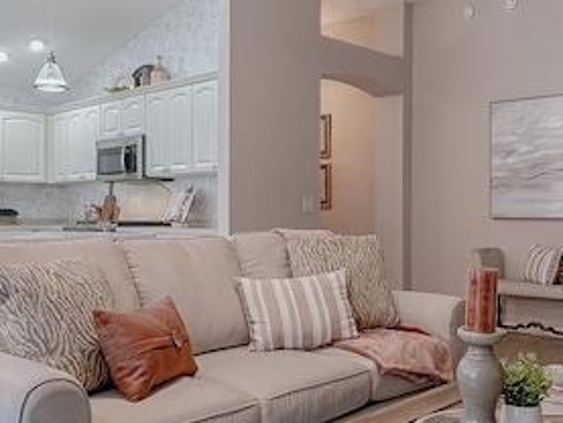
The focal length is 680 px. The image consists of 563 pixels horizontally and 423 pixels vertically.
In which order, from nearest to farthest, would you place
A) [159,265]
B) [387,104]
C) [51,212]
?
[159,265] → [387,104] → [51,212]

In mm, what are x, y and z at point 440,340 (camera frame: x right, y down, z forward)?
(711, 579, 3022)

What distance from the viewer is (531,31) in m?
5.84

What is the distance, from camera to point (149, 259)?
274 centimetres

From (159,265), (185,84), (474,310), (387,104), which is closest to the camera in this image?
(474,310)

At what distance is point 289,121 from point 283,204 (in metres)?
0.66

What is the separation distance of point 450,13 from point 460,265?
235 cm

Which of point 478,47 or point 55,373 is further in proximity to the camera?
point 478,47

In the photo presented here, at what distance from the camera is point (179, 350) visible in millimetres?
2308

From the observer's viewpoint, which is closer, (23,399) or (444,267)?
(23,399)

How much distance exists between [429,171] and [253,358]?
14.3ft

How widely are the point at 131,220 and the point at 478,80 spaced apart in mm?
3576

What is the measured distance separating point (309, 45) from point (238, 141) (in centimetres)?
111

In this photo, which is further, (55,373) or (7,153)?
(7,153)

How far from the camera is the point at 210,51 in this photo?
6.07m

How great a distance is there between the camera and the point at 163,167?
5.90 meters

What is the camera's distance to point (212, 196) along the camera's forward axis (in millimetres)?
6035

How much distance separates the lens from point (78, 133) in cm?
709

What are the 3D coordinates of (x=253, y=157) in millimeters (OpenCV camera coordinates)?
(-207, -398, 5102)

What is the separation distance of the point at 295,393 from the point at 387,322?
3.32 ft

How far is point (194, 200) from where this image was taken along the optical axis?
6.07m

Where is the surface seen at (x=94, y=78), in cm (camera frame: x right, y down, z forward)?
(-203, -144, 754)

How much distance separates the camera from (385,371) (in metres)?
2.64
